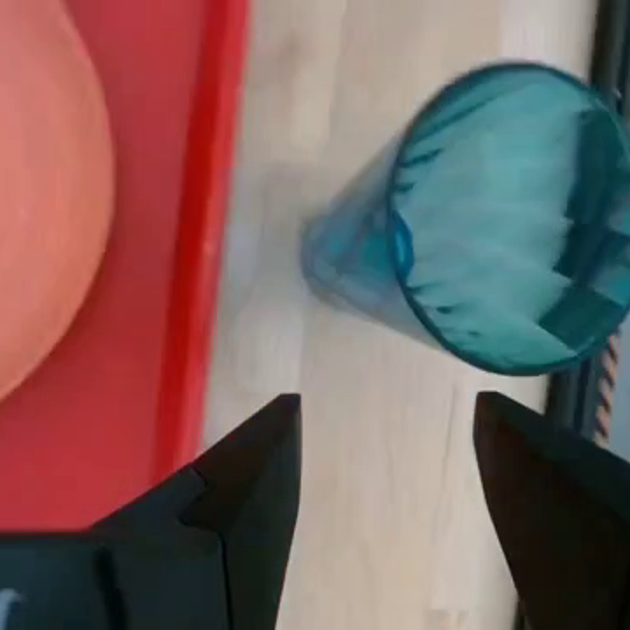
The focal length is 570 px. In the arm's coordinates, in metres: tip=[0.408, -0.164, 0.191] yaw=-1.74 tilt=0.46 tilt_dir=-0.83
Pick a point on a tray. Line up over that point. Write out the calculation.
Tray: at (90, 434)
Going straight down, the gripper lands at: (243, 354)
Gap right in the image ~ -0.074 m
Gap up in the image ~ -0.037 m
Image right, in the arm's axes = (cos(yaw), sin(yaw)) = (cos(-1.74), sin(-1.74)) = (-0.168, -0.986)
Image up, in the arm's axes = (-sin(yaw), cos(yaw)) = (0.986, -0.168)
Move = gap right * image right + gap up * image up = -0.074 * (-0.168, -0.986) + (-0.037) * (0.986, -0.168) = (-0.024, 0.079) m
New position = tip + move = (0.408, -0.164) + (-0.024, 0.079) = (0.384, -0.085) m
Distance to move = sqrt((-0.024)**2 + 0.079**2) = 0.083 m
Lined up to begin with (within 0.02 m)? 0.083 >= 0.02, so no
